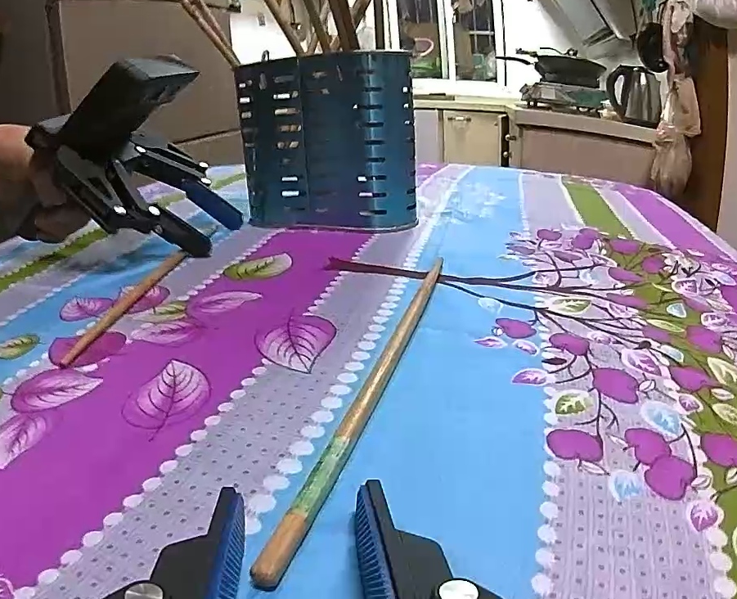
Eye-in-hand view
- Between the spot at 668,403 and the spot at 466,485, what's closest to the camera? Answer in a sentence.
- Comparing the spot at 668,403 with the spot at 466,485, the nearer to the camera is the spot at 466,485.
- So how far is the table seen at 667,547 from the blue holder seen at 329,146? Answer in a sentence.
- The distance of the table seen at 667,547 from the blue holder seen at 329,146 is about 34.3 centimetres.
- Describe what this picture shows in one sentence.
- Two grippers are over a table with a colourful leaf-patterned cloth, where chopsticks lie near a slotted metal holder, with a kitchen in the background.
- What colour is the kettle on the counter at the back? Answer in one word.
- Black
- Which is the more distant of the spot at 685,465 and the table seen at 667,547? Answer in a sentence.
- As for the spot at 685,465 and the table seen at 667,547, the farther away is the spot at 685,465.
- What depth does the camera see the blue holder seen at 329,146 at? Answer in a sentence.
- The blue holder seen at 329,146 lies at roughly 37.7 centimetres from the camera.
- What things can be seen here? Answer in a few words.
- Chopsticks, holder, grippers, tablecloth, kettle, pan, window
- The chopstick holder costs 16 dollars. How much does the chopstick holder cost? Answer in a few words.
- 16 dollars
